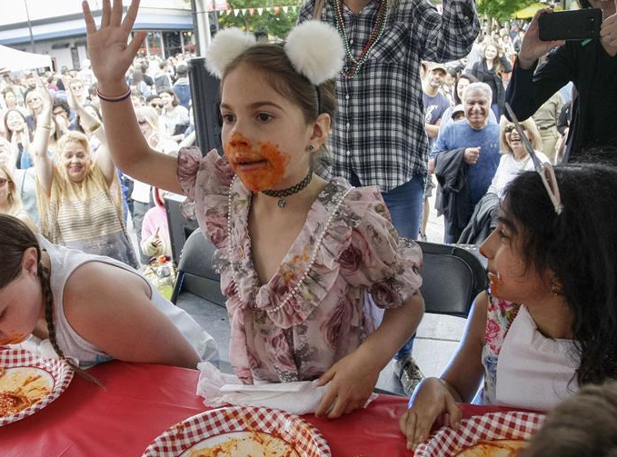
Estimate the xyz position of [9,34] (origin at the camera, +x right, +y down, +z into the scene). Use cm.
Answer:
(-1506, -975, 2795)

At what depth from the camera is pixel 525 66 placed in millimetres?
2194

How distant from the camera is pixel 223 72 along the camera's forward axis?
4.61 feet

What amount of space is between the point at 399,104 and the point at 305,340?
1443mm

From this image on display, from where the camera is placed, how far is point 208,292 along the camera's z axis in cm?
240

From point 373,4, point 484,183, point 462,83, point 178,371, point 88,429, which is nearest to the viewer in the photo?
point 88,429

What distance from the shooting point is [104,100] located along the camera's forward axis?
1.48m

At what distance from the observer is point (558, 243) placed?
3.90 feet

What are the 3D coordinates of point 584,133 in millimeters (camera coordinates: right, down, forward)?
(1040, -360, 2194)

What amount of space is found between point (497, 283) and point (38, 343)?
1.28m

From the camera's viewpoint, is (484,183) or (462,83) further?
(462,83)

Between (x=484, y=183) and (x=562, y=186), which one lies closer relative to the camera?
(x=562, y=186)

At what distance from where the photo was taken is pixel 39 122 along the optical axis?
155 inches

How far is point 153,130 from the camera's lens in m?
6.11

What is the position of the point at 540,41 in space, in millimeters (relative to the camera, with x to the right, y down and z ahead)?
(849, -688, 2127)

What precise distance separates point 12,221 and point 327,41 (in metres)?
0.94

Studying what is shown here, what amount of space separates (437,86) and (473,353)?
5.01m

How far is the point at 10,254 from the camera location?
4.56 ft

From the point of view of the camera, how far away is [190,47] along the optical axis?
94.9ft

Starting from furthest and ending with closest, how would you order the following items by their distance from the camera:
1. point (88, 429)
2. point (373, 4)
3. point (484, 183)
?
point (484, 183) > point (373, 4) > point (88, 429)

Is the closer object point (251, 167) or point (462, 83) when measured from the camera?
point (251, 167)

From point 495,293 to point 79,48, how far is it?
98.9 feet

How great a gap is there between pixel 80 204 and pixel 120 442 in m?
2.85
